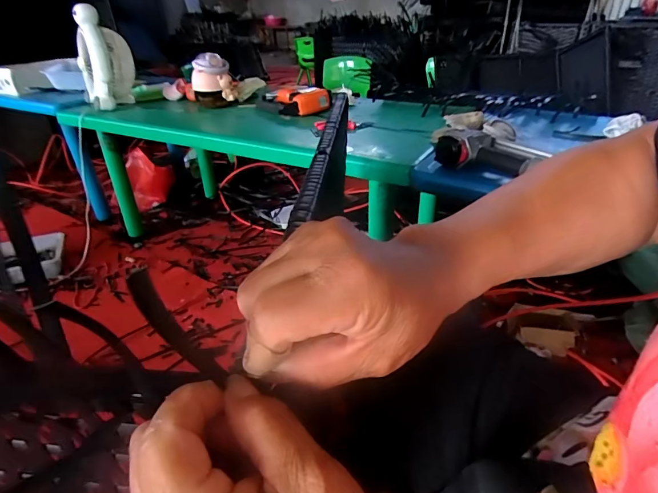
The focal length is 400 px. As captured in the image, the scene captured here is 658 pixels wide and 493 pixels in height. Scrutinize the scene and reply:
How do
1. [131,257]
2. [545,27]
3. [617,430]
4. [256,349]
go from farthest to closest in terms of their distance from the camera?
[545,27] → [131,257] → [617,430] → [256,349]

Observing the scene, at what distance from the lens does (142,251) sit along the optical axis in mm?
1474

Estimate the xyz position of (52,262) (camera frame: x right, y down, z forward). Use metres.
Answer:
(-0.906, 0.051, 1.314)

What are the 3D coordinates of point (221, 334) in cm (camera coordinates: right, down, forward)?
(-28.6, 23.6, 107.2)

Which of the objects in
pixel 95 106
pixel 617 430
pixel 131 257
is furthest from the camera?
pixel 131 257

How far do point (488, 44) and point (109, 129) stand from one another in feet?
5.994

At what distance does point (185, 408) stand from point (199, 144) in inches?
38.58

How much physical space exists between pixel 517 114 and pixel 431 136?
0.279 m

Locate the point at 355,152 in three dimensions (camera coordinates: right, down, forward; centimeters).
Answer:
(5.7, -20.4, 86.5)

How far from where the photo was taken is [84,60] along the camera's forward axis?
4.084 ft

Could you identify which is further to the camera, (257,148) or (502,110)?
(502,110)

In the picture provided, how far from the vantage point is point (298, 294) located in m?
0.153

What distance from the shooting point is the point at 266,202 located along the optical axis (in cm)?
175.0

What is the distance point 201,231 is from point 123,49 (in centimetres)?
67.4

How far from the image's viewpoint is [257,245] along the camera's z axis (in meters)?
1.472

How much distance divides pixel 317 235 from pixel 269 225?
1.442m

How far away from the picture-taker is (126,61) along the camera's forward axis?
138.6 centimetres

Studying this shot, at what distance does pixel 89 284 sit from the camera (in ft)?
4.207

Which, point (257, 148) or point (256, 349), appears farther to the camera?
point (257, 148)

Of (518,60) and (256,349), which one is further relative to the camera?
(518,60)

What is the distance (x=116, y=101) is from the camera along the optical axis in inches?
52.27

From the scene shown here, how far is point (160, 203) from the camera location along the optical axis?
5.932ft

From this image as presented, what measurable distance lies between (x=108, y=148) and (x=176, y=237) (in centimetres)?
39.0
